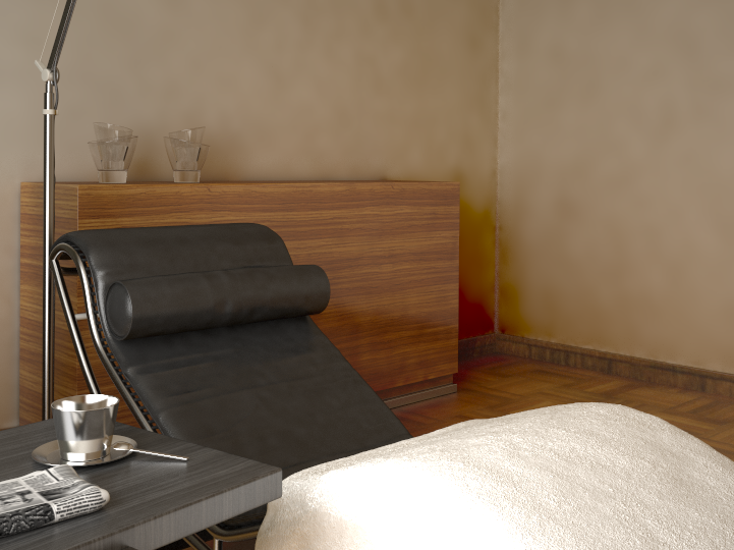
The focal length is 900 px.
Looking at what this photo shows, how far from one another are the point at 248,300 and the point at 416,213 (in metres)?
1.56

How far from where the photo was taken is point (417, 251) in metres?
3.65

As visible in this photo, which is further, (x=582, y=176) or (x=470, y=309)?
(x=470, y=309)

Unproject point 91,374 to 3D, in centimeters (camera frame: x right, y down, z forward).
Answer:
(-63, 22, 213)

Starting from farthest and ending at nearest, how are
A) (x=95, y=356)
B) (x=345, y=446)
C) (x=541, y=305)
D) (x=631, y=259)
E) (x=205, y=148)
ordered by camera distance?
1. (x=541, y=305)
2. (x=631, y=259)
3. (x=205, y=148)
4. (x=95, y=356)
5. (x=345, y=446)

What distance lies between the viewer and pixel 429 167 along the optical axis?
4.28m

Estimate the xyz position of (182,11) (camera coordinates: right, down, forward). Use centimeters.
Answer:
(-69, -98, 331)

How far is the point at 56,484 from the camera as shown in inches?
48.9

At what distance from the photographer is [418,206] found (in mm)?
3629

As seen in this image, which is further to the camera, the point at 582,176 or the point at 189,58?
the point at 582,176

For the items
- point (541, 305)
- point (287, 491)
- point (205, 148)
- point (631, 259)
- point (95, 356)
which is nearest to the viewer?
point (287, 491)

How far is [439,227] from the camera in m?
3.72

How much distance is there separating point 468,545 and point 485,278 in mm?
3432

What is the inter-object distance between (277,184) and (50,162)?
958mm

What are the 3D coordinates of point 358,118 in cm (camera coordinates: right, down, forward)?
(-4, -69, 395)

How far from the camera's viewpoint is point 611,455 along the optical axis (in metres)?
1.49

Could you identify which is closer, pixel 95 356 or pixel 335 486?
pixel 335 486

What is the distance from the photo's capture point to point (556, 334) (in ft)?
14.6

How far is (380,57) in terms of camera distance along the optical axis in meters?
4.00

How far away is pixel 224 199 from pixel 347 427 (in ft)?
3.82

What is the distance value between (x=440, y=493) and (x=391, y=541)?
0.10 m

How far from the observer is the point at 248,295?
217 cm

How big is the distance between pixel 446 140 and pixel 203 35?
1421mm
